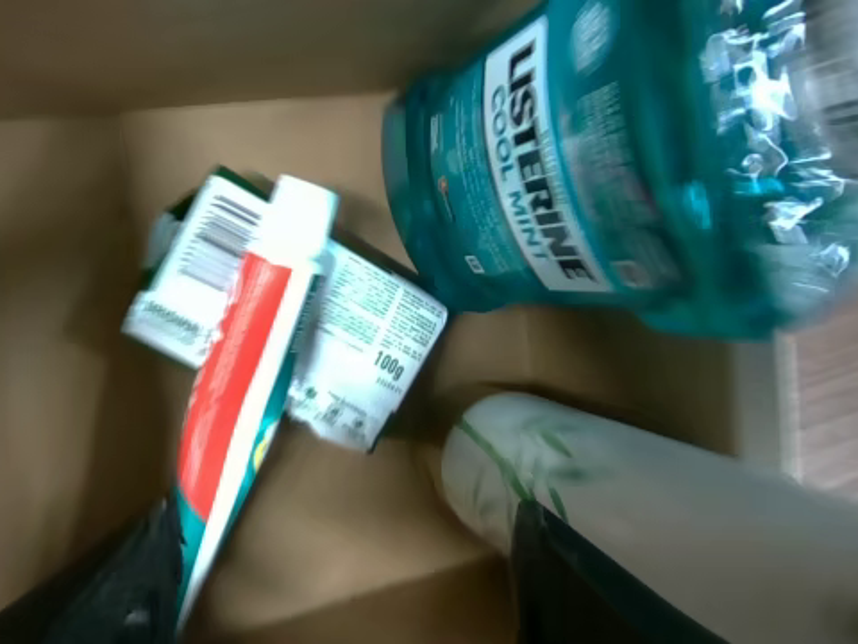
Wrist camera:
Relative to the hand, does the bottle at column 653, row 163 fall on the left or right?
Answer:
right
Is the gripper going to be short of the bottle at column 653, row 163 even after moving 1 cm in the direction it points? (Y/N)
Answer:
Y
